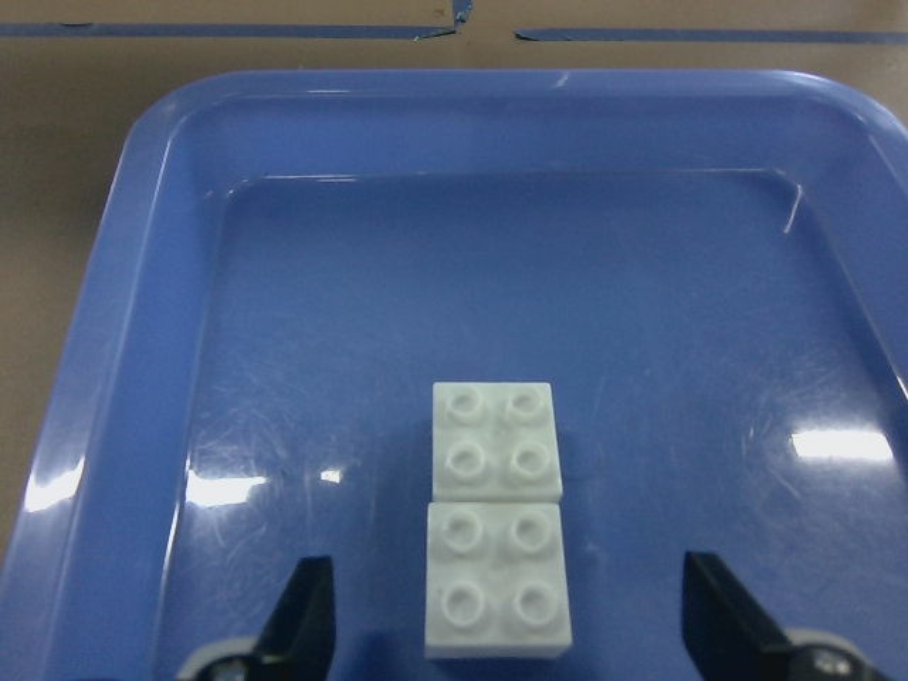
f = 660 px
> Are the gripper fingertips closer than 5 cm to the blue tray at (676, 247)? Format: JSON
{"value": false}
